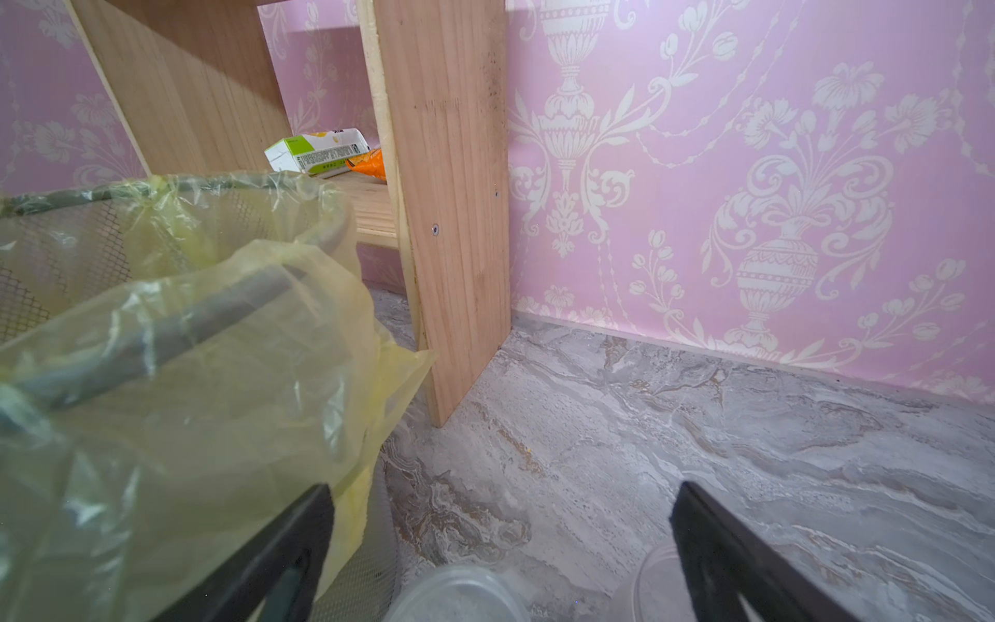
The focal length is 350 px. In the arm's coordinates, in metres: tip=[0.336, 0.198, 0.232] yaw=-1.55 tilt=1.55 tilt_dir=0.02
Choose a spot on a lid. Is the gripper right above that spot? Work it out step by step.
Lid: pixel (461, 592)
Going straight down, the gripper lands: below the image
Error right in the image ≈ -0.038 m
Error up in the image ≈ 0.081 m
Image right, in the arm's axes = (cos(yaw), sin(yaw)) = (cos(-1.55), sin(-1.55)) = (0.021, -1.000)
Image up, in the arm's axes = (-sin(yaw), cos(yaw)) = (1.000, 0.021)
Move = error right * image right + error up * image up = -0.038 * (0.021, -1.000) + 0.081 * (1.000, 0.021) = (0.080, 0.040) m
Goal = tip + move = (0.336, 0.198) + (0.080, 0.040) = (0.416, 0.238) m
Distance to move = sqrt(0.080^2 + 0.040^2) = 0.089 m
Lined up (within 0.02 m)? 0.089 >= 0.02, so no
